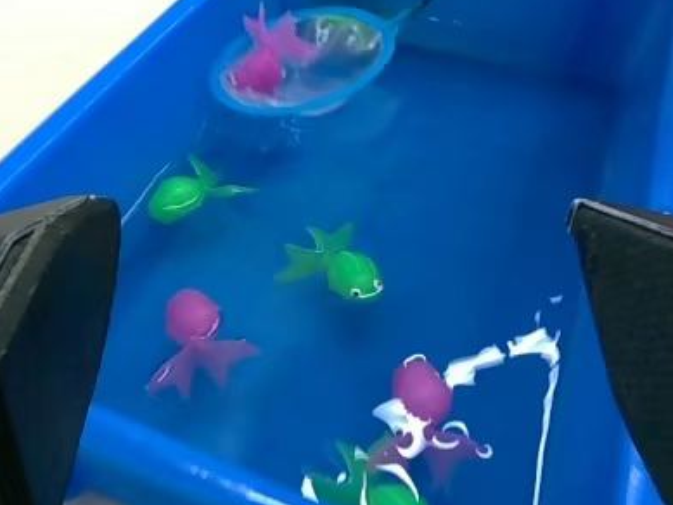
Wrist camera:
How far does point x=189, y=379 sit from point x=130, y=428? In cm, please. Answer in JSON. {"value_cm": 6.8}
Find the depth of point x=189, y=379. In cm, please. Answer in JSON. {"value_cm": 21.3}
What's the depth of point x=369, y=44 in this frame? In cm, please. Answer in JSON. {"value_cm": 30.4}
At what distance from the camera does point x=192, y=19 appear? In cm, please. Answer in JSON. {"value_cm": 25.4}
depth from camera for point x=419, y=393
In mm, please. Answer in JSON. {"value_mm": 208}
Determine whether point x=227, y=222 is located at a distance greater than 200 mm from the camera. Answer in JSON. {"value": true}
